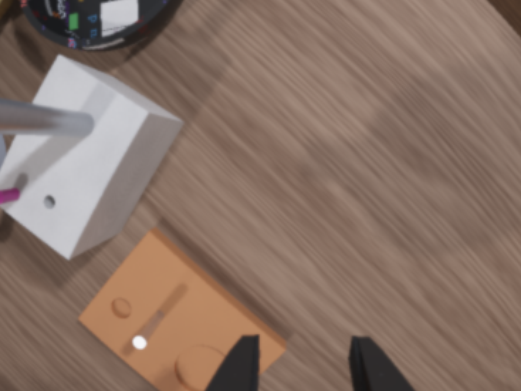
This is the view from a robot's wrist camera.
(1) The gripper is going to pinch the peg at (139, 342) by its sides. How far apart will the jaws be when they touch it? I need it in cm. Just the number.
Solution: 0.6
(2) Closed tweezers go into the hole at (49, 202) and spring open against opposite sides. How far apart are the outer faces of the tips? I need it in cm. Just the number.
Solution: 0.6
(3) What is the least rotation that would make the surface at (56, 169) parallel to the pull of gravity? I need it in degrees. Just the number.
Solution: 90
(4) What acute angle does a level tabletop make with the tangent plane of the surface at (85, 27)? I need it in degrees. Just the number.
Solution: 0
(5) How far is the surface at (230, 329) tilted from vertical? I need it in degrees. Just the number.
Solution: 90
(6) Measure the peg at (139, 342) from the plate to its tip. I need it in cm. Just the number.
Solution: 3.6
